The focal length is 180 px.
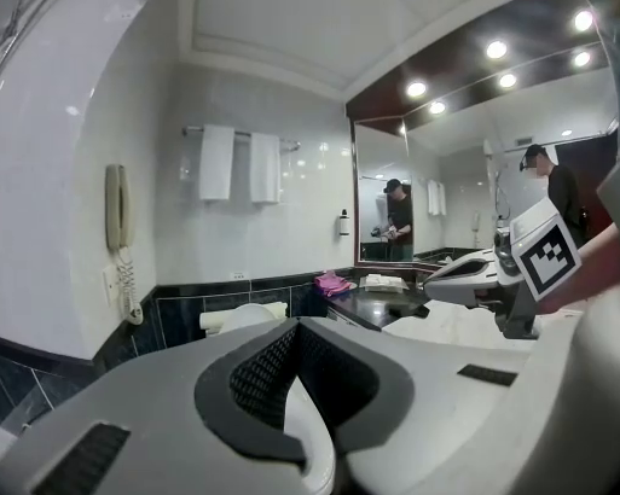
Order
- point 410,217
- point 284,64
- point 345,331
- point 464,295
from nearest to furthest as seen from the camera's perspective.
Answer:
point 345,331
point 464,295
point 284,64
point 410,217

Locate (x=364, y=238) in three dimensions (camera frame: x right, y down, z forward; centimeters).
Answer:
(37.6, -5.9, 123.7)

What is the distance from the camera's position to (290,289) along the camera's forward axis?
1043 mm

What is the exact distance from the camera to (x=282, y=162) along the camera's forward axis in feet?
3.067

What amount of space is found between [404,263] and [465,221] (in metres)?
1.258

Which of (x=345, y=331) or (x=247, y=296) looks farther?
(x=247, y=296)

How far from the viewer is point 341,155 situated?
112.8 cm

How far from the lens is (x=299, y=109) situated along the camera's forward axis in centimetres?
94.6

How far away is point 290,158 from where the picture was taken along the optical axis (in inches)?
37.72

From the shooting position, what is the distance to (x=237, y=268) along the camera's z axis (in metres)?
0.883

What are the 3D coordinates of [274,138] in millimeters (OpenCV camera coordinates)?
(-177, -559, 821)

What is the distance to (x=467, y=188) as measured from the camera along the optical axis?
62.54 inches

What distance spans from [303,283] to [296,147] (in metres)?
0.801

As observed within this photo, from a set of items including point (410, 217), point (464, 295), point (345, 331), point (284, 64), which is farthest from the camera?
point (410, 217)

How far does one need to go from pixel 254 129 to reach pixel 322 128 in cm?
45.8

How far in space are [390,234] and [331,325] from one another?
1224 mm

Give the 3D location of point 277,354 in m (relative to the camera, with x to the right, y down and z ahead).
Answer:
(-0.016, 0.055, 0.086)

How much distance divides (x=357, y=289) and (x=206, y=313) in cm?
82.6

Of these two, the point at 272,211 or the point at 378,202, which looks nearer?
the point at 272,211

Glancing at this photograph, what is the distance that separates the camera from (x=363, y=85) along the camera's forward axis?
94.1 centimetres

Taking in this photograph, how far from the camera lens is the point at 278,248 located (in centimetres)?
98.0

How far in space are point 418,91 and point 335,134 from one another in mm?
612

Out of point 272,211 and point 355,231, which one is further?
point 355,231
